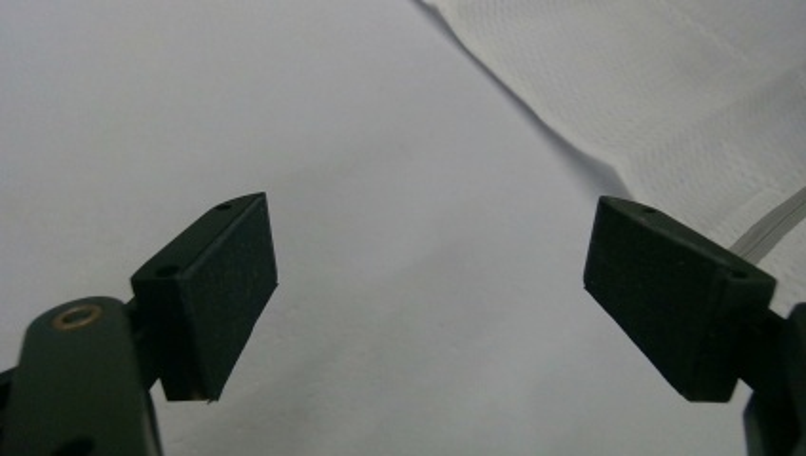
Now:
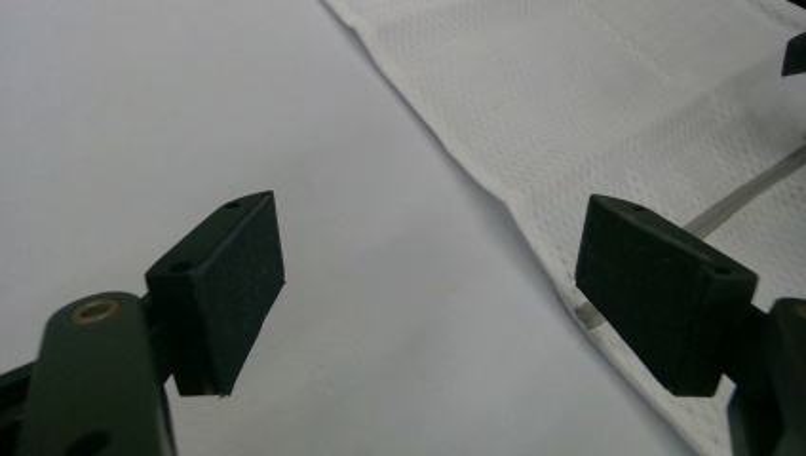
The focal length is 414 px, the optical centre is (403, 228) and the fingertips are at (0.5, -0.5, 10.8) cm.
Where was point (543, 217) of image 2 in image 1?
[648, 183]
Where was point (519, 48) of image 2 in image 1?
[595, 28]
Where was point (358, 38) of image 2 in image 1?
[438, 16]
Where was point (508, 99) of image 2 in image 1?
[592, 74]
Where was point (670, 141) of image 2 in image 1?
[761, 116]
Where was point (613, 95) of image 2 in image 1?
[695, 73]
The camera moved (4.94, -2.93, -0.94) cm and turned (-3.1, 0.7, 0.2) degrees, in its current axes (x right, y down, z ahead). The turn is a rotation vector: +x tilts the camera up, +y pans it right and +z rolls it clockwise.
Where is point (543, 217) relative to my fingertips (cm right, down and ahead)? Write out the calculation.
Match in image 1: (648, 183)
Lens distortion: small
Without the rotation = (648, 183) rotated by (3.1, -0.7, -0.2) degrees = (643, 160)
Shift in x = 643 - 543 = 100 px
Pixels from centre = 643 - 403 = 240 px
Depth = (focal length · move right - pixels from centre · move ahead) / shift = (414 · 4.94 - 240 · (-0.94)) / 100 = (2045.16 - (-225.6)) / 100 = 2270.76 / 100 = 22.7 cm
Right of the camera = (x - centre x) · depth / focal length = (543 - 403) · 22.7 / 414 = 7.7 cm
Down from the camera = (y - centre y) · depth / focal length = (217 - 228) · 22.7 / 414 = -0.6 cm
Offset = (right, down, depth) - fingertips = (7.7, -0.6, 22.7) - (0.5, -0.5, 10.8) = (7.2, -0.1, 11.9) cm
Would the fingertips close on that exact spot? no
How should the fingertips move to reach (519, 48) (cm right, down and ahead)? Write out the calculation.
Match in image 1: (595, 28)
Lens distortion: small
Without the rotation = (595, 28) rotated by (3.1, -0.7, -0.2) degrees = (593, 0)
Shift in x = 593 - 519 = 74 px
Pixels from centre = 593 - 403 = 190 px
Depth = (focal length · move right - pixels from centre · move ahead) / shift = (414 · 4.94 - 190 · (-0.94)) / 74 = (2045.16 - (-178.6)) / 74 = 2223.76 / 74 = 30.1 cm
Right of the camera = (x - centre x) · depth / focal length = (519 - 403) · 30.1 / 414 = 8.4 cm
Down from the camera = (y - centre y) · depth / focal length = (48 - 228) · 30.1 / 414 = -13.1 cm
Offset = (right, down, depth) - fingertips = (8.4, -13.1, 30.1) - (0.5, -0.5, 10.8) = (7.9, -12.6, 19.3) cm
Would the fingertips close on that exact spot? no
